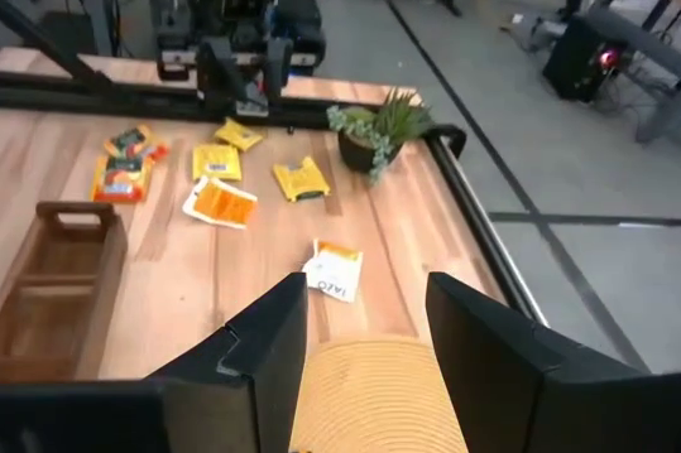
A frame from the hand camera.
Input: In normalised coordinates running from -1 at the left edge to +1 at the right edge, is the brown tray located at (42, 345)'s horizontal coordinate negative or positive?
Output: Negative
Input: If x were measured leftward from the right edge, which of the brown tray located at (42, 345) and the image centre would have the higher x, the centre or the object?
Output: The object
